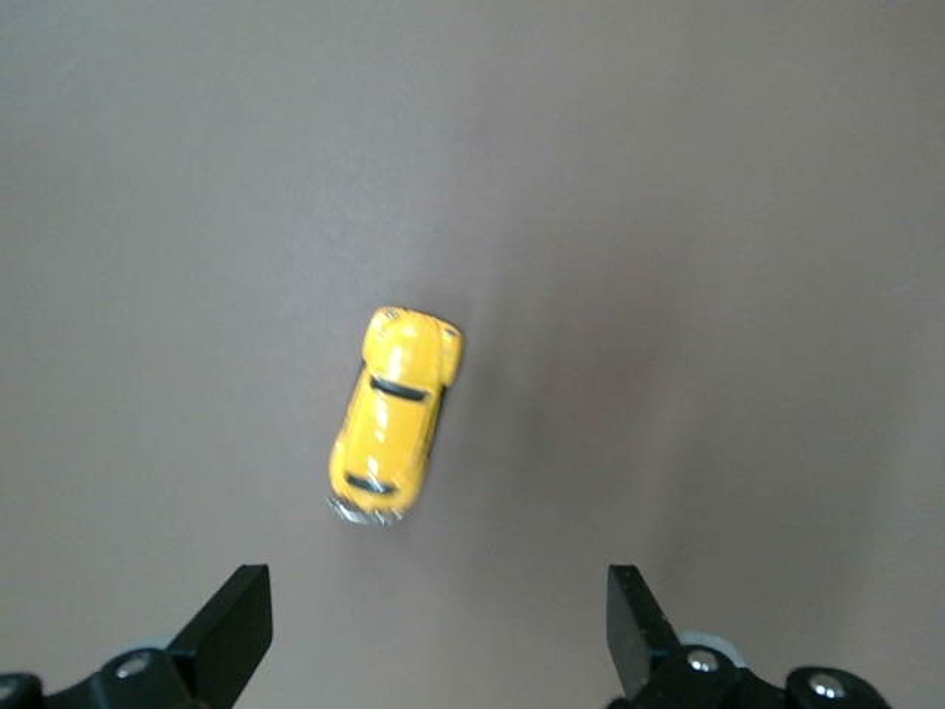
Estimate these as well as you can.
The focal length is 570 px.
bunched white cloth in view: no
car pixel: (392, 418)
